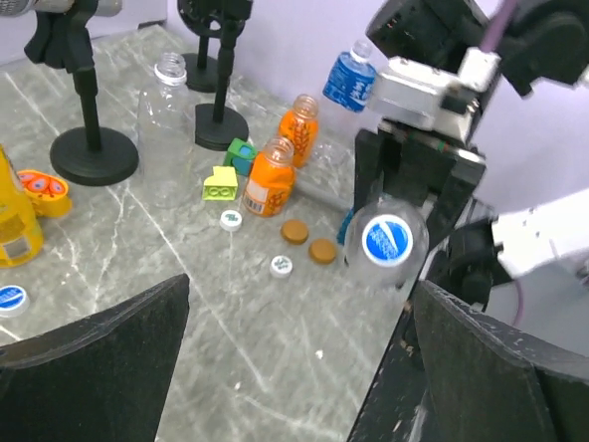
Question: If you kept only the pixel columns with index below width / 2, would the blue-white cap @ 388,236 still be visible?
1: yes 2: no
Answer: 2

Question: Going left to right through the image, is the blue-white cap @ 388,236 the first of the blue-white cap @ 388,236 and the orange bottle @ 271,181 you would count?
1: no 2: yes
Answer: 1

